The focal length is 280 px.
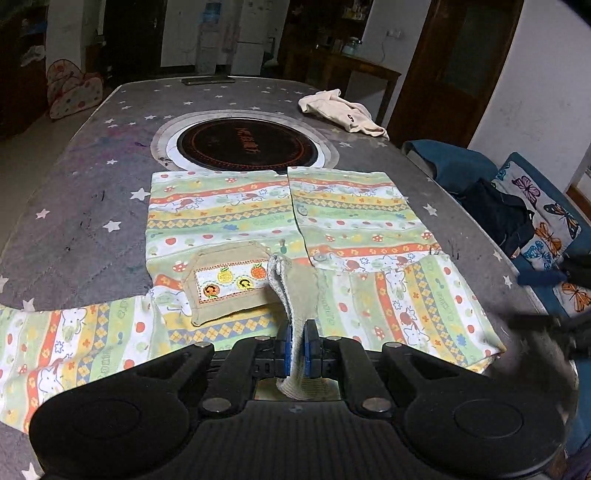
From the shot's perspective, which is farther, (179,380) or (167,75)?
(167,75)

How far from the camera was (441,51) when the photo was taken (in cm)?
163.7

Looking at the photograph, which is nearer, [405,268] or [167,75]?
[405,268]

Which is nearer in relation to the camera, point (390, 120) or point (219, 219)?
point (219, 219)

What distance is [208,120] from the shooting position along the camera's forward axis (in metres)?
0.467

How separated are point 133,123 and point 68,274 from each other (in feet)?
1.239

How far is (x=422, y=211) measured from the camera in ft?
1.251

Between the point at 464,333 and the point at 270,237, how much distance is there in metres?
0.214

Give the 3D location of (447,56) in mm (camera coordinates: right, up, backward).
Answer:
(1348, 1828, -1673)

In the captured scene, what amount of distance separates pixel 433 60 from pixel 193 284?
2.657 metres

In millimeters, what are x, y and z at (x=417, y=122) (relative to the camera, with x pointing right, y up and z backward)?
(1139, 1307, -2198)

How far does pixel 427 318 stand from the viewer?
235 millimetres

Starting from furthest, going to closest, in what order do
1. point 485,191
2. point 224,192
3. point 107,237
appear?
point 485,191
point 224,192
point 107,237

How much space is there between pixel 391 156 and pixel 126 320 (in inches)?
20.80

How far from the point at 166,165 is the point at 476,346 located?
0.426m

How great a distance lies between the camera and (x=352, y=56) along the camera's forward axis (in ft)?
6.467

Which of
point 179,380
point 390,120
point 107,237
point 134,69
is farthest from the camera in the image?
point 134,69

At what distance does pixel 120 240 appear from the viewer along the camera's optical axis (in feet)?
0.747

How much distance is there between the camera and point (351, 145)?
0.497 m

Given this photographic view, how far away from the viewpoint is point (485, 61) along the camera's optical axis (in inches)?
53.19

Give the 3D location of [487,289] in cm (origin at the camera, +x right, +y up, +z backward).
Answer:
(24.8, -3.9, -29.4)

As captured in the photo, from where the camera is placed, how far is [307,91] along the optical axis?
783 millimetres

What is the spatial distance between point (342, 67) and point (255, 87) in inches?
61.64
